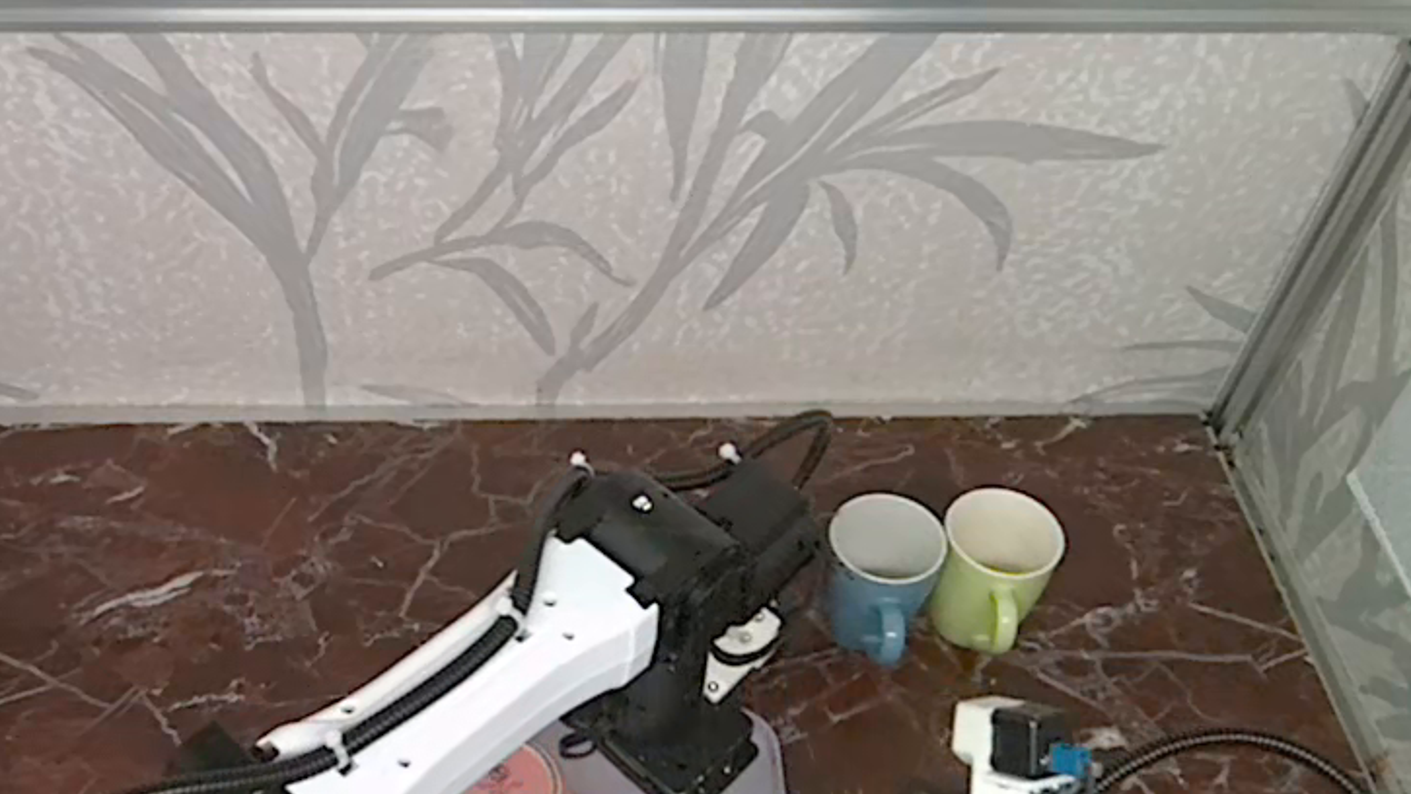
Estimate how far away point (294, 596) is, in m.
1.12
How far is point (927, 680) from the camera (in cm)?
107.6
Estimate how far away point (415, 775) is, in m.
0.57
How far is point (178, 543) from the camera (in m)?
1.16
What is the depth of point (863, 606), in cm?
102.3
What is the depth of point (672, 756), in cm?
78.3
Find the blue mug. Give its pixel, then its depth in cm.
(888, 543), 102.7 cm
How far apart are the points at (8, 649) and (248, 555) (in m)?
0.20
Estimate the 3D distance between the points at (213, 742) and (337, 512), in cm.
62.2
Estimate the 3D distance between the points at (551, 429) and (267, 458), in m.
0.25
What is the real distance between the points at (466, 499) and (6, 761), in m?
0.41
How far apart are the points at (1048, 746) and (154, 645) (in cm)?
66.8
